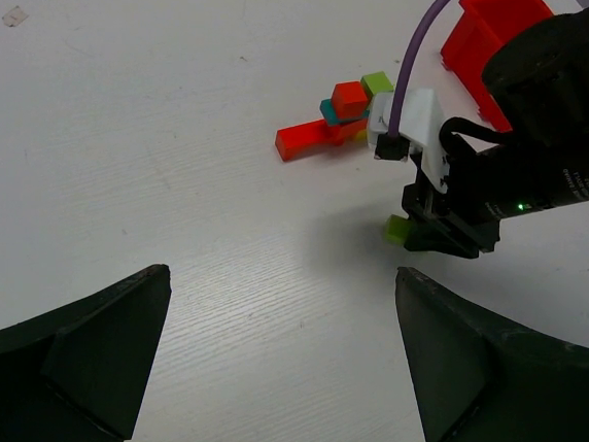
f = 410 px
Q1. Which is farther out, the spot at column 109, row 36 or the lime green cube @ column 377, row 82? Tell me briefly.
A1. That's the spot at column 109, row 36.

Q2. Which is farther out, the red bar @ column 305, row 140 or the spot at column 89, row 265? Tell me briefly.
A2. That's the red bar @ column 305, row 140.

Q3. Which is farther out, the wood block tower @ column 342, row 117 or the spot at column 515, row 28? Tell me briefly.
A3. That's the spot at column 515, row 28.

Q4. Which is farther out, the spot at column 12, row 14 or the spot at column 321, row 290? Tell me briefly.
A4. That's the spot at column 12, row 14.

